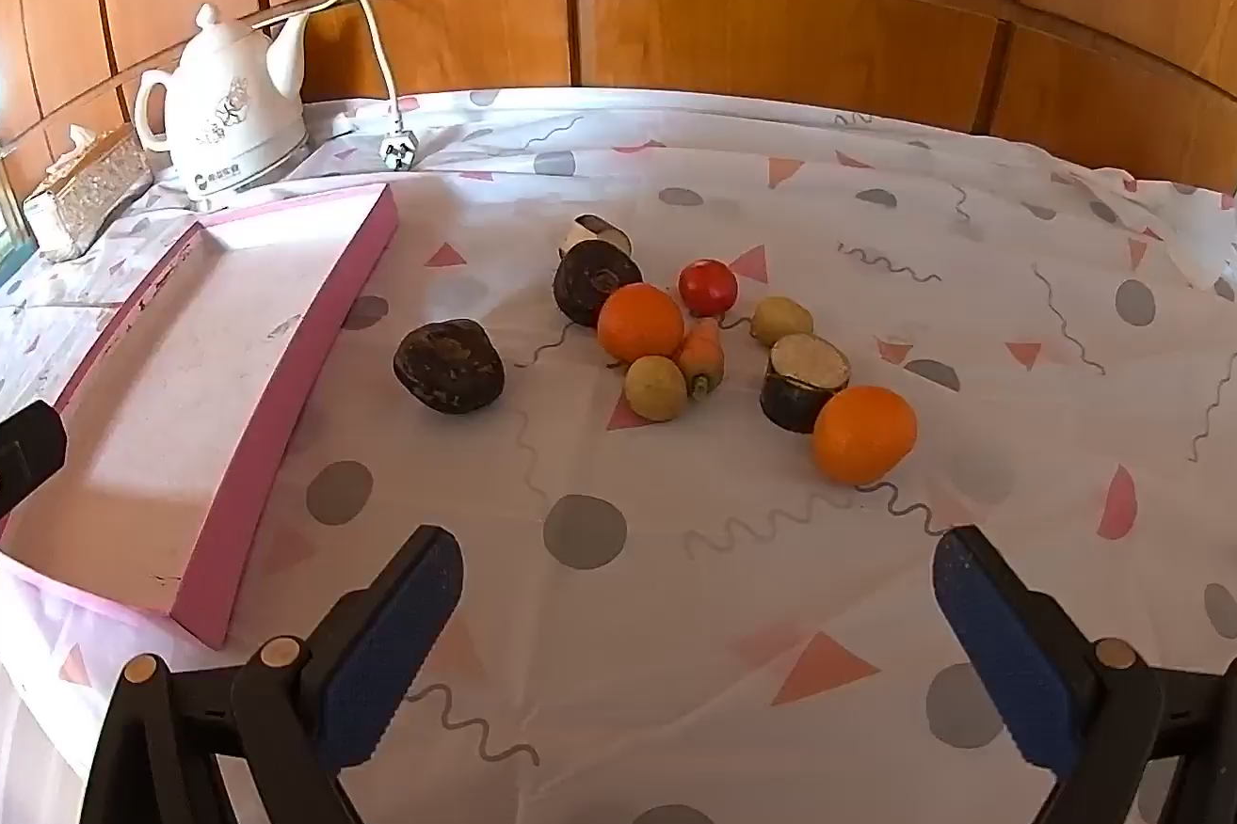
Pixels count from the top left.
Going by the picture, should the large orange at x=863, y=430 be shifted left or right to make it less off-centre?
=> left
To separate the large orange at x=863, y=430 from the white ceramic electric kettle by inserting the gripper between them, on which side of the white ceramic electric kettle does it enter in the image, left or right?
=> right
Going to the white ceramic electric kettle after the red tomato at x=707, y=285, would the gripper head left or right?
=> left
